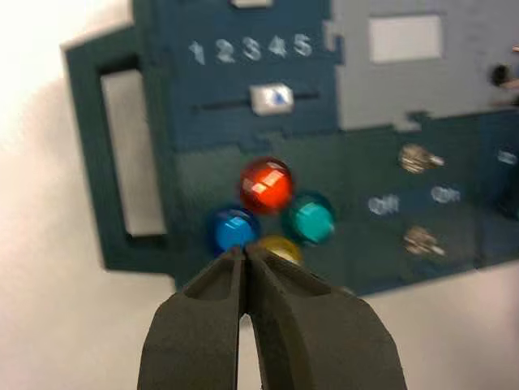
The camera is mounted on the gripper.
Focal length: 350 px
Relative to the camera, the knob at x=417, y=160 sits at a depth of 223 millimeters.
A grasp on the red button requires a jaw opening of about 29 millimeters.
The real-world width of the knob at x=417, y=160 is close to 17 millimeters.
Measured in 3D, the distance from the knob at x=417, y=160 to the red button at x=267, y=186 is 106 millimeters.
